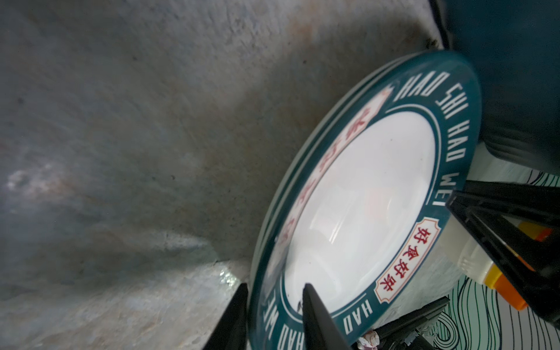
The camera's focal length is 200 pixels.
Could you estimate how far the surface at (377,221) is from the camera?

That's 152 millimeters.

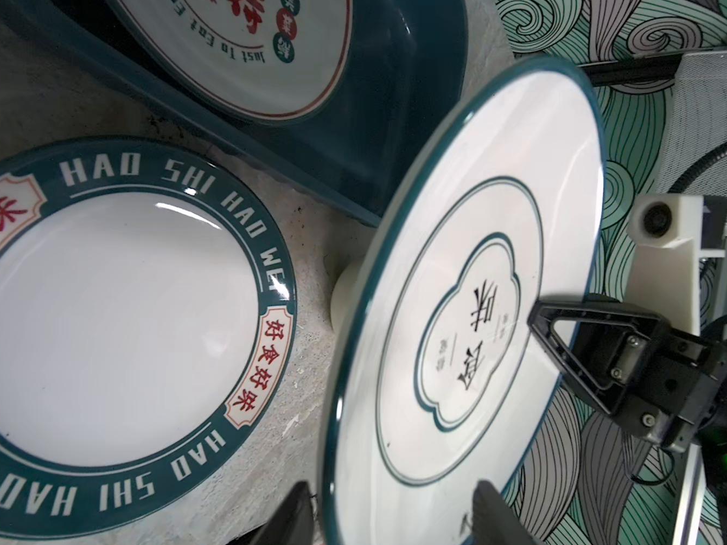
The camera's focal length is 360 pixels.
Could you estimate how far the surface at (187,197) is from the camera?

That's 232 millimeters.

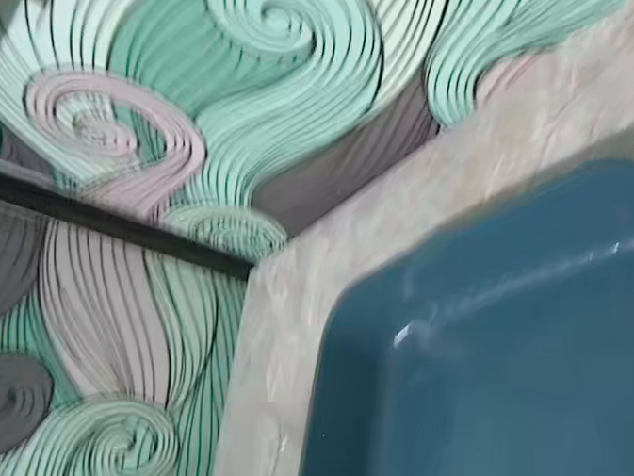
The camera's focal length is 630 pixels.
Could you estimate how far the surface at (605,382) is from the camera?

That's 377 millimeters.

